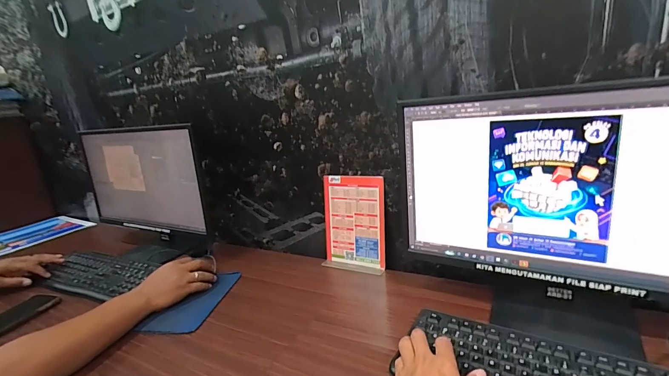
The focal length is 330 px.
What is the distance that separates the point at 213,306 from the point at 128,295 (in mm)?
157

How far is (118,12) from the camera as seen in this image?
100.5 centimetres

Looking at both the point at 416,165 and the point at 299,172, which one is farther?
the point at 299,172

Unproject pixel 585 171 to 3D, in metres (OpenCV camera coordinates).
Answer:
(0.344, -0.023, 0.454)

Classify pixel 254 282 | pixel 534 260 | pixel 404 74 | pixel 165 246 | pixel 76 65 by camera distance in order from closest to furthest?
pixel 534 260, pixel 404 74, pixel 254 282, pixel 165 246, pixel 76 65

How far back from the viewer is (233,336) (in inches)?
22.49

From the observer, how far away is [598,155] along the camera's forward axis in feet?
1.454

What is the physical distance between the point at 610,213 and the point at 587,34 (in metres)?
0.273

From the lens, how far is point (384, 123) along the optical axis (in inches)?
27.07

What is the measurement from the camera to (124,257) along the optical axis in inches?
36.51

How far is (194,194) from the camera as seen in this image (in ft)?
2.643

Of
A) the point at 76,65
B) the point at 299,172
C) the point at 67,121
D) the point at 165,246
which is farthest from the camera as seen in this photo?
the point at 67,121

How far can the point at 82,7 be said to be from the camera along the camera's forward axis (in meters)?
1.082

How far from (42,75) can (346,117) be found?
1401 mm

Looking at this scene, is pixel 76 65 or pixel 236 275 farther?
pixel 76 65

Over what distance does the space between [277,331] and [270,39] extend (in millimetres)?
625

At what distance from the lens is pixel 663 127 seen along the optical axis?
1.326 ft

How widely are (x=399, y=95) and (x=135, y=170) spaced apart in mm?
742

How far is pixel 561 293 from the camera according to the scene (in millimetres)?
542

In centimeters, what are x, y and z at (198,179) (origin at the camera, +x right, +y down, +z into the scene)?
(-33.0, -2.1, 80.8)

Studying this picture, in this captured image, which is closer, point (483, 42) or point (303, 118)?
point (483, 42)

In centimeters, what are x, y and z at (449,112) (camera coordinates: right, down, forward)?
(18.4, -12.2, 53.0)

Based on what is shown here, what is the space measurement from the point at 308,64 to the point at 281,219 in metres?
0.405
